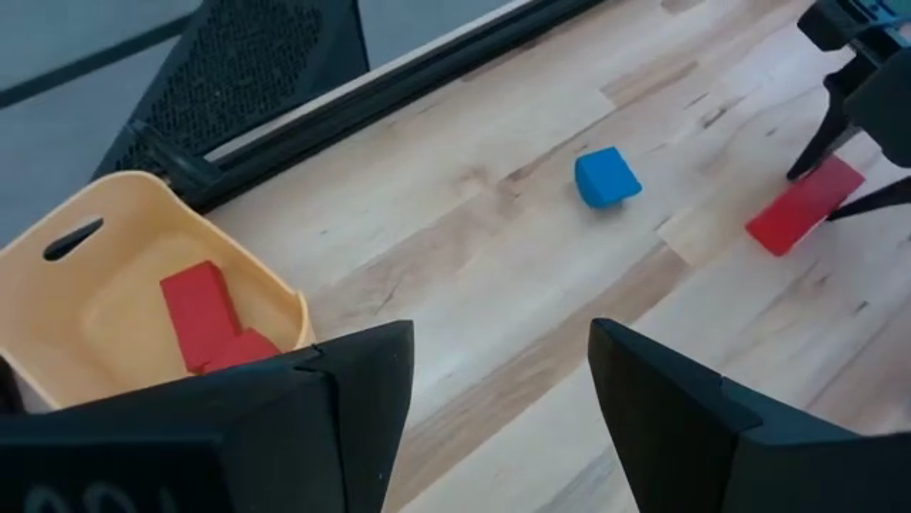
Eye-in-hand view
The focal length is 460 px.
> How far in the gripper's pointing direction does the orange bin @ (128, 285) lie beyond the fingertips?
Options: 16.4 cm | 9.2 cm
16.4 cm
> Give the horizontal offset in the image from the fingertips to the orange bin @ (128, 285).
Options: left: 21.7 cm | right: 21.7 cm
left: 21.7 cm
